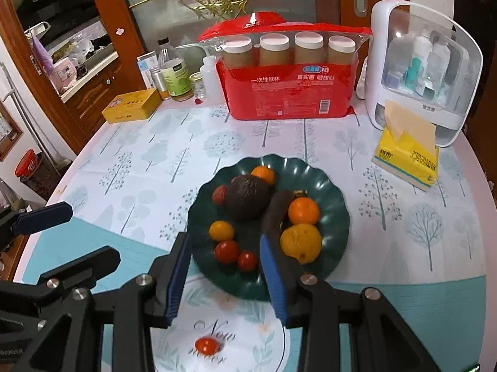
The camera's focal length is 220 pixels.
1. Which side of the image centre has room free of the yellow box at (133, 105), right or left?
right
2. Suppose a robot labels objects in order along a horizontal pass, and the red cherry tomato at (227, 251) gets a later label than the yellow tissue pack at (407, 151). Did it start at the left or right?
right
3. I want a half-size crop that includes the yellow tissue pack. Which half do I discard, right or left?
left
